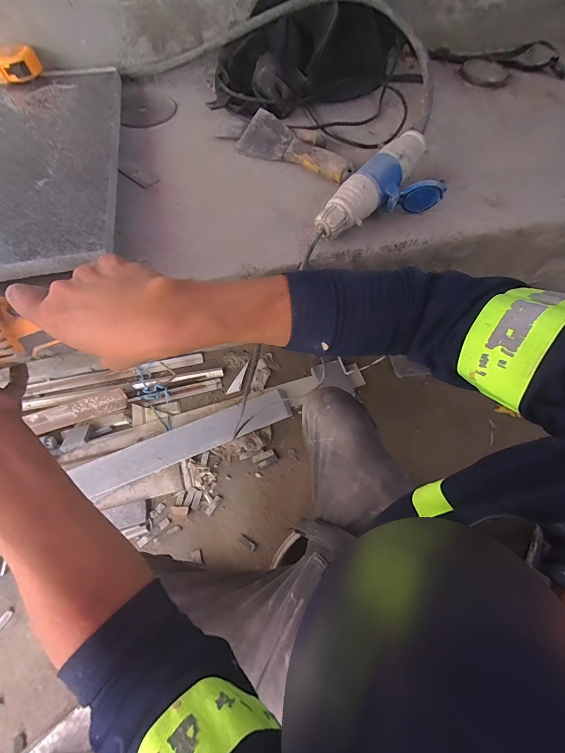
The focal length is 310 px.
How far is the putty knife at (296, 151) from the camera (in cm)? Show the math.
Opposite edges: (246, 127), (341, 184)
Real size parallel to the image plane ≈ 15.5 cm
Size in the image = √((341 - 246)² + (184 - 127)²) = 111 px
Depth = focal length × real size / size in the image = 310 × 15.5 / 111 = 43.3 cm
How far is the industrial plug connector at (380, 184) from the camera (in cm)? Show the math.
Opposite edges: (319, 232), (440, 182)
Real size parallel to the image plane ≈ 16.0 cm
Size in the image = √((440 - 319)² + (232 - 182)²) = 131 px
Depth = focal length × real size / size in the image = 310 × 16.0 / 131 = 37.9 cm
